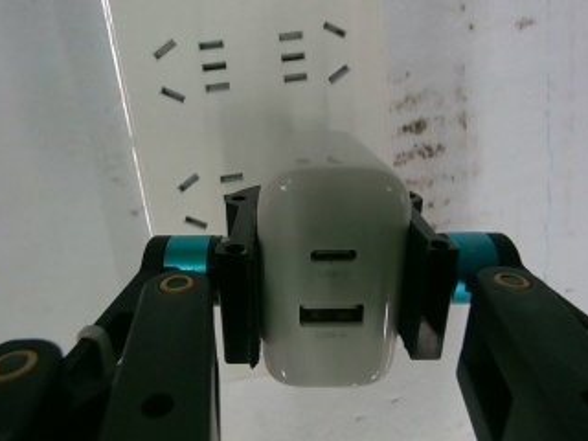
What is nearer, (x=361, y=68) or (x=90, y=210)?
(x=361, y=68)

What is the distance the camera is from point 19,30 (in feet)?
0.454

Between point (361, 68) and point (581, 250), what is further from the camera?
point (581, 250)

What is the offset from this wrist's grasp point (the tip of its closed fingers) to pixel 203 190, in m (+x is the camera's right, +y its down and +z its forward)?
(-0.035, -0.016, 0.019)

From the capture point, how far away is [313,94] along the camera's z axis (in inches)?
5.12

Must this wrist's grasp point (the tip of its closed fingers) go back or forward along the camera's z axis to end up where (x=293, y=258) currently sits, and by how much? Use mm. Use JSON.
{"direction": "back", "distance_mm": 25}

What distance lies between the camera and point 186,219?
13.3 cm

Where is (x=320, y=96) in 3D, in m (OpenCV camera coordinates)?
(0.009, -0.040, 0.131)

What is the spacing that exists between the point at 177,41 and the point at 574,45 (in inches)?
6.30

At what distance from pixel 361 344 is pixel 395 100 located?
0.349 ft

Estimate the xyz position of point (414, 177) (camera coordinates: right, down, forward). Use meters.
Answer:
(0.051, -0.018, 0.171)

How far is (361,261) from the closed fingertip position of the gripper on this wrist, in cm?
2.6

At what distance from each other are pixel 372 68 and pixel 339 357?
91 millimetres

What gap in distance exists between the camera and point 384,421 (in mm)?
197

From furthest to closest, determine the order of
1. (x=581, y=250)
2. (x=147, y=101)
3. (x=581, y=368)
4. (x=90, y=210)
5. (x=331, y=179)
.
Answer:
1. (x=581, y=250)
2. (x=90, y=210)
3. (x=147, y=101)
4. (x=331, y=179)
5. (x=581, y=368)

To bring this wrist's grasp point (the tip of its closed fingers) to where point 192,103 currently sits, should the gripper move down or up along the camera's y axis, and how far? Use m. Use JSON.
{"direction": "up", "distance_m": 0.043}

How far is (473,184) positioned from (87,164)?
0.160 metres

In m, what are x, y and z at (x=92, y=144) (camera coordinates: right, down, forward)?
(-0.077, -0.029, 0.150)

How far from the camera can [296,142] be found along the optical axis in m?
0.128

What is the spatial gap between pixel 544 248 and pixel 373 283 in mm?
138

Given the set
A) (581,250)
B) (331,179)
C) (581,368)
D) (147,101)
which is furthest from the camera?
(581,250)

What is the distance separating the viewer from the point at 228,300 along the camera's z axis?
0.270 ft

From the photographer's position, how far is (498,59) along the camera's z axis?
165mm

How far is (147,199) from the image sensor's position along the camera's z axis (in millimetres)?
130

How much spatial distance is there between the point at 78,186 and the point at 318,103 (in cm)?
9.8

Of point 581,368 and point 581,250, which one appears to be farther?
point 581,250

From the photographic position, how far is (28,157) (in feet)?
0.485
